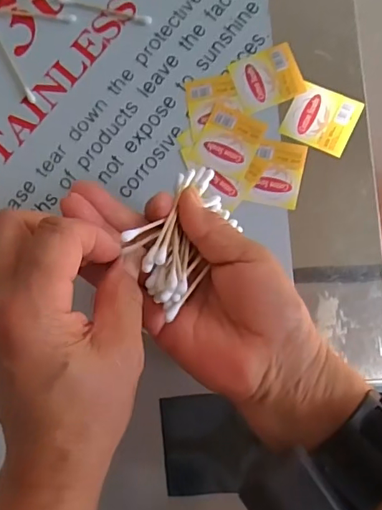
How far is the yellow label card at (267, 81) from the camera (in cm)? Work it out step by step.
Opposite edges: (235, 92), (298, 66)
True size ≈ 4.5 cm
Apparent size = √((298 − 235)² + (92 − 66)²) = 68 px
Focal length ≈ 490 px
Depth = focal length × true size / apparent size = 490 × 4.5 / 68 = 32.4 cm
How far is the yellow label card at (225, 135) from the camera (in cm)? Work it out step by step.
Opposite edges: (244, 112), (213, 170)
True size ≈ 4.4 cm
Apparent size = √((244 − 213)² + (170 − 112)²) = 66 px
Depth = focal length × true size / apparent size = 490 × 4.4 / 66 = 32.7 cm
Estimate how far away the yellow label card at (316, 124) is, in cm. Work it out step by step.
Opposite edges: (289, 106), (352, 133)
True size ≈ 4.5 cm
Apparent size = √((352 − 289)² + (133 − 106)²) = 69 px
Depth = focal length × true size / apparent size = 490 × 4.5 / 69 = 32.0 cm
